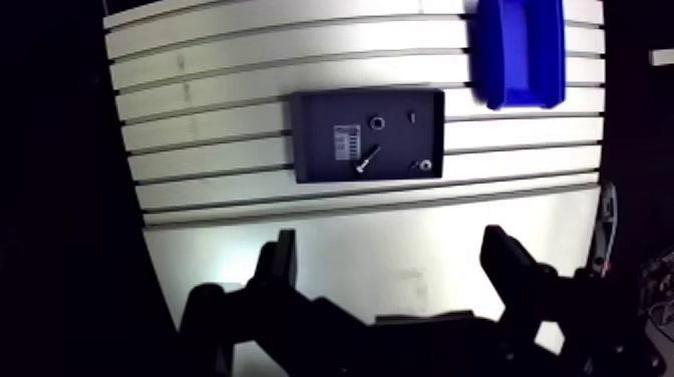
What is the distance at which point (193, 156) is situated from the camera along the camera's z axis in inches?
21.98

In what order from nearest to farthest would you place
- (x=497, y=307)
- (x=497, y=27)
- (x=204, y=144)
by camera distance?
(x=497, y=27) < (x=204, y=144) < (x=497, y=307)

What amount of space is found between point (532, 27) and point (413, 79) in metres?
0.209

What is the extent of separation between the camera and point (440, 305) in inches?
24.84

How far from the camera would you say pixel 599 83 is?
0.507 meters

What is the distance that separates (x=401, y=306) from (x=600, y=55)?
0.560 metres

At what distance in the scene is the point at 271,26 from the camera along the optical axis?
491 millimetres

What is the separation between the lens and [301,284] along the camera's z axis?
622 millimetres

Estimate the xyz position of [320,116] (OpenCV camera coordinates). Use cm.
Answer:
(-0.3, -10.5, 52.9)

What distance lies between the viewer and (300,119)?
50.9 centimetres

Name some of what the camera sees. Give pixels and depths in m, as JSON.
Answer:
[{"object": "white label", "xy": [346, 140], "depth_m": 0.541}, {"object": "black tray", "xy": [310, 165], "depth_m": 0.554}, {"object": "small silver bolt", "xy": [368, 160], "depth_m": 0.543}, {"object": "blue bin", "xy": [520, 51], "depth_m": 0.491}, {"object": "round nut", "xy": [378, 121], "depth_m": 0.529}]

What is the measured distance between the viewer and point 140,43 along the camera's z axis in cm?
49.6

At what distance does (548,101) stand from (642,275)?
206.6 centimetres

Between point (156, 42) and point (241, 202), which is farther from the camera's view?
point (241, 202)

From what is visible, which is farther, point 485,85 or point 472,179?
point 472,179

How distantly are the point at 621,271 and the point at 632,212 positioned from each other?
0.379 m

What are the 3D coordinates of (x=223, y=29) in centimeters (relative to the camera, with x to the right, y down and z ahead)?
(-13.9, -22.8, 49.1)

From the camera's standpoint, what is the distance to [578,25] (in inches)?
18.75
